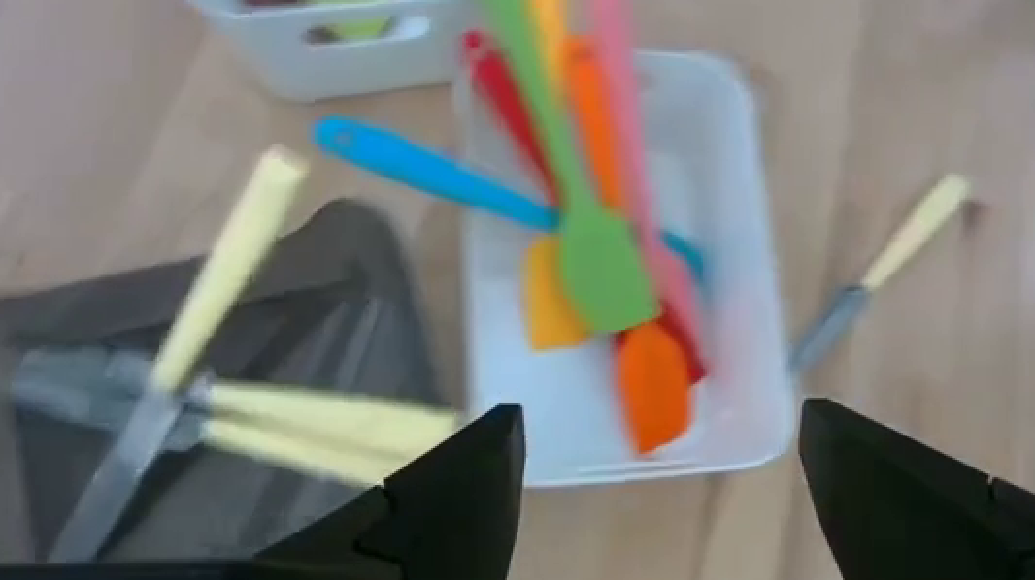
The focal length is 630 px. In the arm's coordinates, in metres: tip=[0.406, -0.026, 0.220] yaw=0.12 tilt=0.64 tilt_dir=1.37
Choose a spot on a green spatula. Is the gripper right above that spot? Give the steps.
Green spatula: pixel (599, 266)
Going straight down, the gripper lands at: (519, 459)
Error right in the picture ~ 0.029 m
Error up in the picture ~ 0.089 m
Picture right, in the arm's axes = (cos(yaw), sin(yaw)) = (cos(0.12), sin(0.12)) = (0.993, 0.120)
Picture up, in the arm's axes = (-sin(yaw), cos(yaw)) = (-0.120, 0.993)
Move = error right * picture right + error up * picture up = 0.029 * (0.993, 0.120) + 0.089 * (-0.120, 0.993) = (0.018, 0.092) m
Goal = tip + move = (0.406, -0.026) + (0.018, 0.092) = (0.424, 0.066) m
Distance to move = sqrt(0.018**2 + 0.092**2) = 0.094 m
Lined up (within 0.02 m)? 0.094 >= 0.02, so no
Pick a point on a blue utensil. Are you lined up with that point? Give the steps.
Blue utensil: pixel (430, 167)
Going straight down, the gripper lands at: (519, 459)
Error right in the picture ~ -0.050 m
Error up in the picture ~ 0.118 m
Picture right, in the arm's axes = (cos(yaw), sin(yaw)) = (cos(0.12), sin(0.12)) = (0.993, 0.120)
Picture up, in the arm's axes = (-sin(yaw), cos(yaw)) = (-0.120, 0.993)
Move = error right * picture right + error up * picture up = -0.050 * (0.993, 0.120) + 0.118 * (-0.120, 0.993) = (-0.064, 0.111) m
Goal = tip + move = (0.406, -0.026) + (-0.064, 0.111) = (0.342, 0.085) m
Distance to move = sqrt((-0.064)**2 + 0.111**2) = 0.128 m
Lined up (within 0.02 m)? 0.128 >= 0.02, so no
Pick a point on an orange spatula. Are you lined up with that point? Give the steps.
Orange spatula: pixel (641, 377)
Going straight down, the gripper lands at: (519, 459)
Error right in the picture ~ 0.058 m
Error up in the picture ~ 0.041 m
Picture right, in the arm's axes = (cos(yaw), sin(yaw)) = (cos(0.12), sin(0.12)) = (0.993, 0.120)
Picture up, in the arm's axes = (-sin(yaw), cos(yaw)) = (-0.120, 0.993)
Move = error right * picture right + error up * picture up = 0.058 * (0.993, 0.120) + 0.041 * (-0.120, 0.993) = (0.053, 0.048) m
Goal = tip + move = (0.406, -0.026) + (0.053, 0.048) = (0.459, 0.022) m
Distance to move = sqrt(0.053**2 + 0.048**2) = 0.072 m
Lined up (within 0.02 m)? 0.072 >= 0.02, so no
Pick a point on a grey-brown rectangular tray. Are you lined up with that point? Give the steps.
Grey-brown rectangular tray: pixel (342, 307)
Going straight down, the gripper lands at: (519, 459)
Error right in the picture ~ -0.094 m
Error up in the picture ~ 0.076 m
Picture right, in the arm's axes = (cos(yaw), sin(yaw)) = (cos(0.12), sin(0.12)) = (0.993, 0.120)
Picture up, in the arm's axes = (-sin(yaw), cos(yaw)) = (-0.120, 0.993)
Move = error right * picture right + error up * picture up = -0.094 * (0.993, 0.120) + 0.076 * (-0.120, 0.993) = (-0.102, 0.064) m
Goal = tip + move = (0.406, -0.026) + (-0.102, 0.064) = (0.304, 0.038) m
Distance to move = sqrt((-0.102)**2 + 0.064**2) = 0.120 m
Lined up (within 0.02 m)? 0.120 >= 0.02, so no
